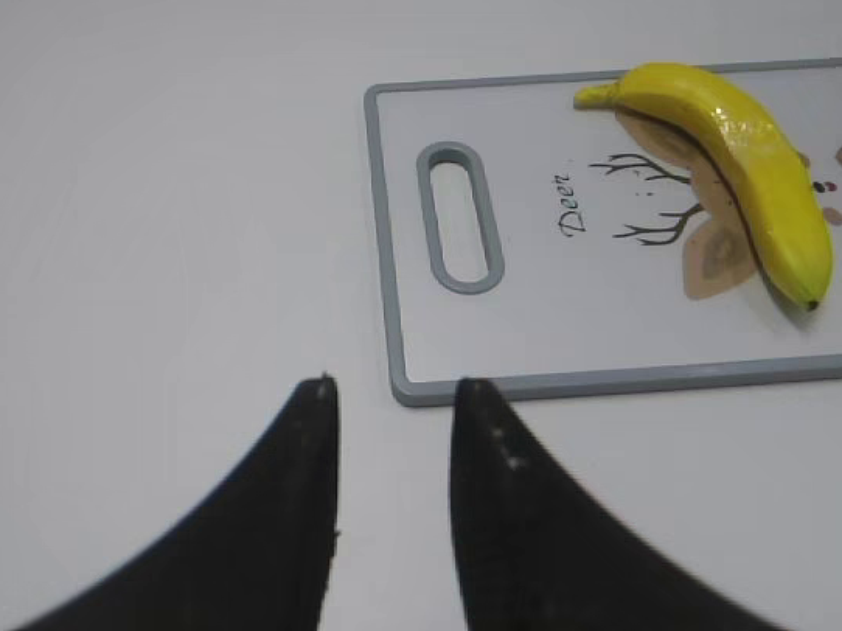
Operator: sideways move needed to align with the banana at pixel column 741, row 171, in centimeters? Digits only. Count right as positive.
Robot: 19.6
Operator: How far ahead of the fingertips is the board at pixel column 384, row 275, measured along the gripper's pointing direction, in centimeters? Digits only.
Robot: 28.0
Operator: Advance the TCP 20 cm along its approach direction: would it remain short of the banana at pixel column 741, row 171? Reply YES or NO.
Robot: YES
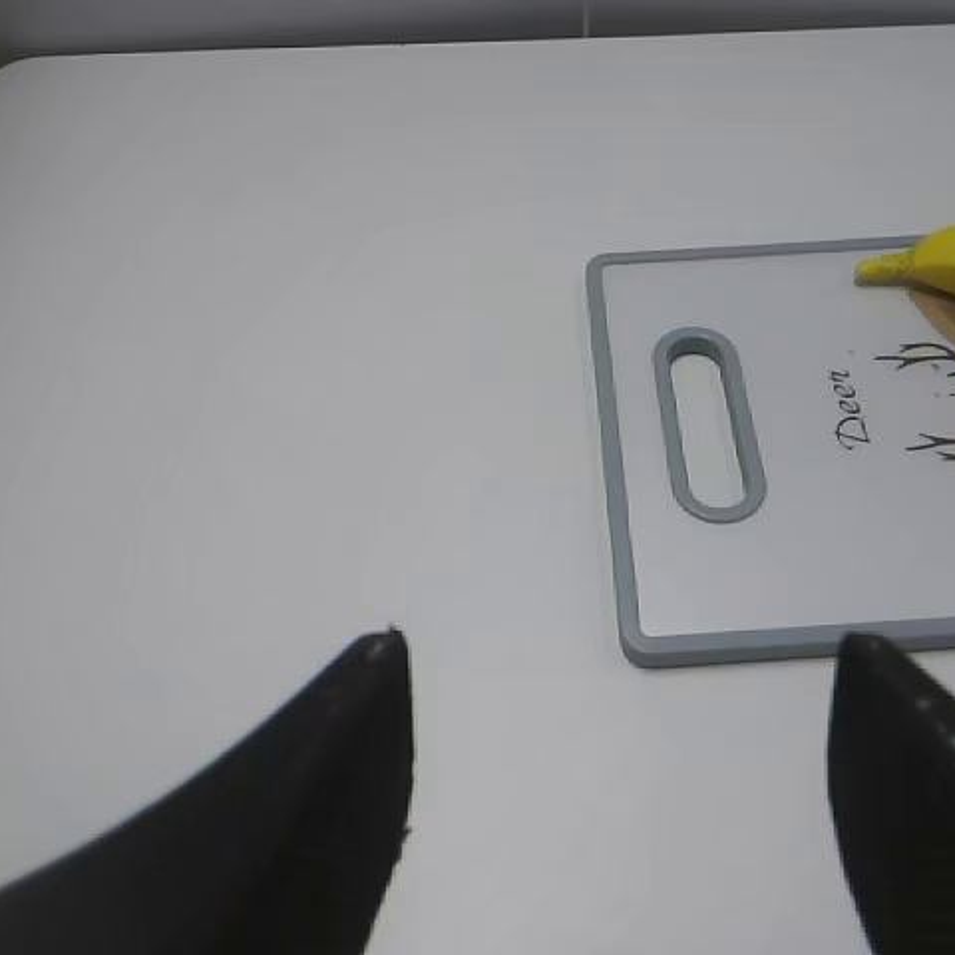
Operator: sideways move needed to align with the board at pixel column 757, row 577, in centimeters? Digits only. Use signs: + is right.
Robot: 5.8
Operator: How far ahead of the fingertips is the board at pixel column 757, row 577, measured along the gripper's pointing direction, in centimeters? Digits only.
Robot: 24.6
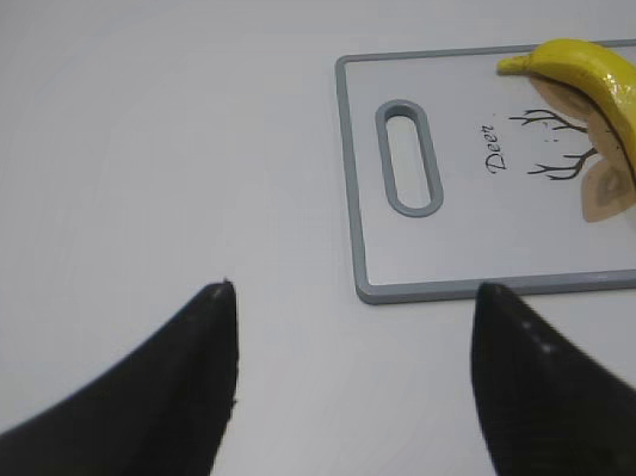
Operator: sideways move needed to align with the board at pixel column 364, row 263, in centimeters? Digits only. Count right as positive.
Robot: 1.0
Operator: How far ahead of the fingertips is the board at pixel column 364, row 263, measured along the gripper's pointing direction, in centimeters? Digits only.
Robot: 23.7
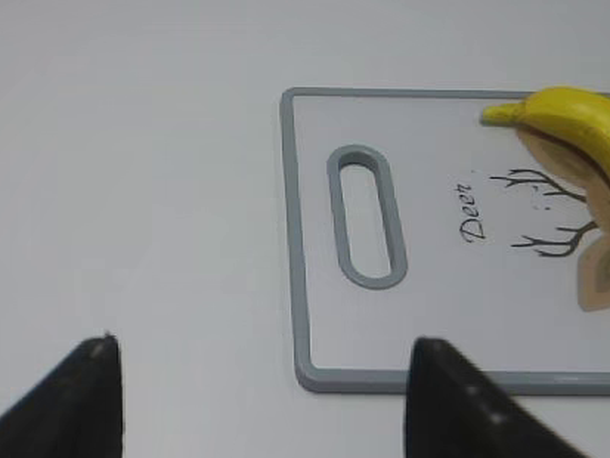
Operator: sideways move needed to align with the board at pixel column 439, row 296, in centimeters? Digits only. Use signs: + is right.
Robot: 10.2
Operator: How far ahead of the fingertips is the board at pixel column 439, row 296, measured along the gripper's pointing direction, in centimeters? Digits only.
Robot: 26.2
